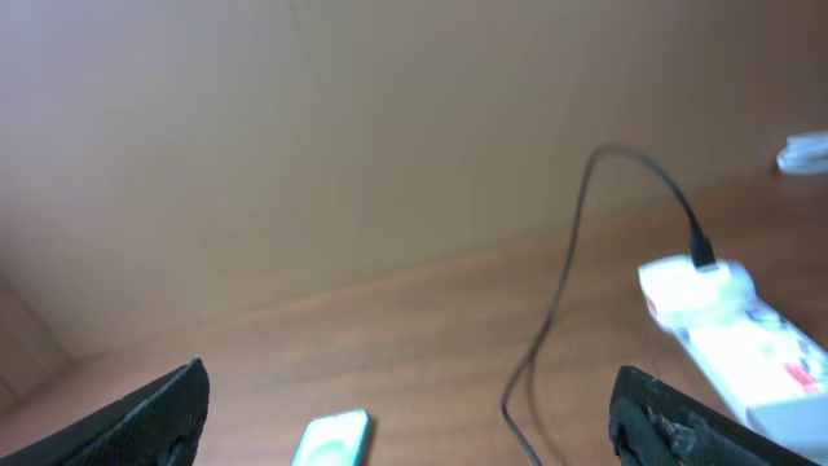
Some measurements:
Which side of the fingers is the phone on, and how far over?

Roughly 2.8 inches to the left.

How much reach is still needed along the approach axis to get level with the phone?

7.8 inches more.

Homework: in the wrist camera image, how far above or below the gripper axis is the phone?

10.3 inches down in the wrist view.

